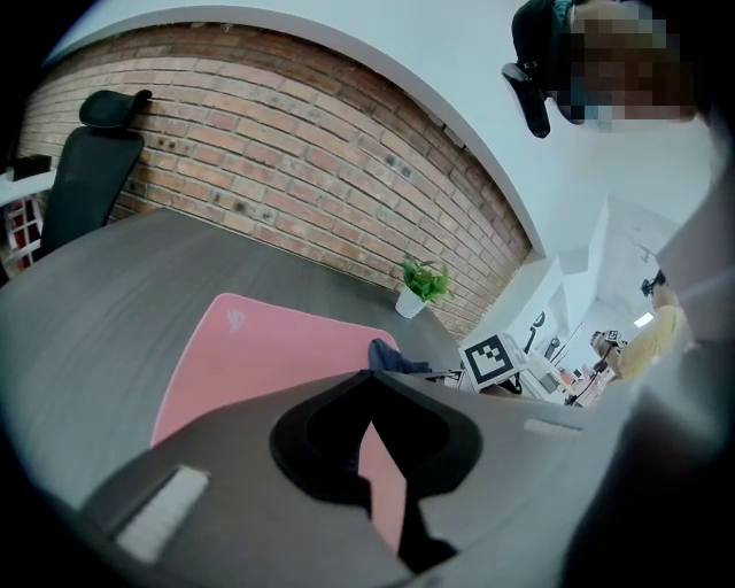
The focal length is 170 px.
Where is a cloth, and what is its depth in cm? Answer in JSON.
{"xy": [384, 358], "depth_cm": 33.2}
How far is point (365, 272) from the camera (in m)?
0.701
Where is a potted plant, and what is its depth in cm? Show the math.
Position in the image: (425, 286)
Edges: (404, 285), (449, 290)
Size in the image = √((449 − 404)² + (290 − 285)²) = 45 px
Physical size ≈ 15.0 cm
Depth = focal length × physical size ÷ size in the image = 170 × 15.0 ÷ 45 = 56.7 cm
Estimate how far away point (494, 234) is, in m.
0.785
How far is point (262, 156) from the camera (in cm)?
40.2
